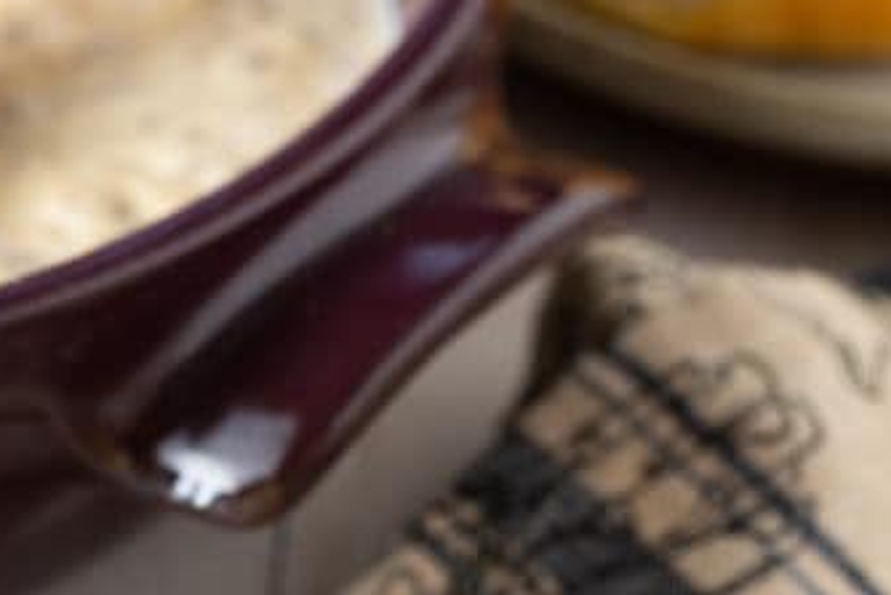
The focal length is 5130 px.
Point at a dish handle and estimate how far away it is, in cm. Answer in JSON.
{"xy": [332, 316], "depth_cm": 72.6}
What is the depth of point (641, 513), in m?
0.784
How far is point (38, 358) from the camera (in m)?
0.698
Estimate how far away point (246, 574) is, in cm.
80.9
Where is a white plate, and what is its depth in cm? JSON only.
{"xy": [737, 89], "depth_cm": 88.2}
